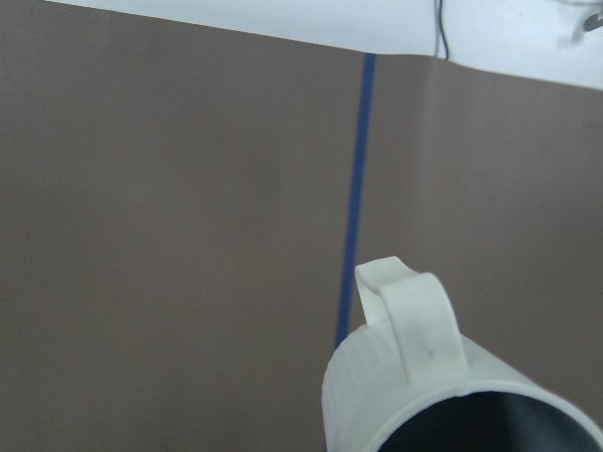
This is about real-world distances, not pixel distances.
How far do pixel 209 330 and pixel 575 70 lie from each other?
20.16 inches

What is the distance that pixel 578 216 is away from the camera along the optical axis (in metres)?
0.428

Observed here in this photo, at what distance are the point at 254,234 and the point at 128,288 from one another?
0.115m

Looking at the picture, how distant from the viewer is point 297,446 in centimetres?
39.1

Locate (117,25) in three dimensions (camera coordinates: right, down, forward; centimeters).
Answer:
(-16.1, -17.6, 41.2)

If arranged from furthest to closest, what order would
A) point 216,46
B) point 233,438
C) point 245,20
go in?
point 245,20
point 216,46
point 233,438

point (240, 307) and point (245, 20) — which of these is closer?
point (240, 307)

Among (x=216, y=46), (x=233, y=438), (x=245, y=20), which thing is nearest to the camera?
(x=233, y=438)

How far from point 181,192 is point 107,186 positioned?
0.205 feet

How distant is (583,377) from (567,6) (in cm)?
43.0

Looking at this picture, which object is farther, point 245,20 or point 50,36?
point 245,20

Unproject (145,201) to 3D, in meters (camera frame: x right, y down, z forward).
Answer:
(-0.133, -0.021, 0.401)

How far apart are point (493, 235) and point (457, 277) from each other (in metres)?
0.051

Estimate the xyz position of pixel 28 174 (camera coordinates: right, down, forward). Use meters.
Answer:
(-0.230, -0.044, 0.396)

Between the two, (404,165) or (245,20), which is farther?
(245,20)

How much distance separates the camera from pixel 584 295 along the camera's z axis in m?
0.421

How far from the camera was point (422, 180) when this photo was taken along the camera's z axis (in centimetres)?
42.0

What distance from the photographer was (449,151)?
42.4 centimetres

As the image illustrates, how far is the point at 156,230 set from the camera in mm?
399

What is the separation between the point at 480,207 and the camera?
1.384 feet

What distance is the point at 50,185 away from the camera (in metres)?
0.396

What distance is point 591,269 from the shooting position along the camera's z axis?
42.4 cm

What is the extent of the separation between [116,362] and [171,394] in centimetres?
5.3
